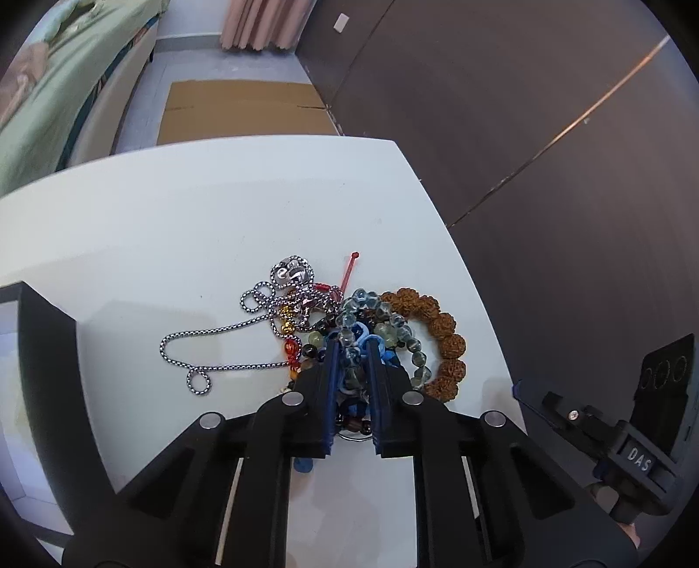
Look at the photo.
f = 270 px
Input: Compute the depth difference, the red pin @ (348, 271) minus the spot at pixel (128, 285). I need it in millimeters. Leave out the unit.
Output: 64
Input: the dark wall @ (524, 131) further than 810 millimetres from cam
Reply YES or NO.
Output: NO.
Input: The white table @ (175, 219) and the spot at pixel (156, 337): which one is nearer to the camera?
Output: spot at pixel (156, 337)
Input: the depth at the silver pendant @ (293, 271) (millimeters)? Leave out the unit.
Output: 162
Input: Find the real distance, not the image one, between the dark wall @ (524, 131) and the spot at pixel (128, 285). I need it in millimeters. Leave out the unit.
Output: 657
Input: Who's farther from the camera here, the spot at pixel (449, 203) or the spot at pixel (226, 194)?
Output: spot at pixel (449, 203)
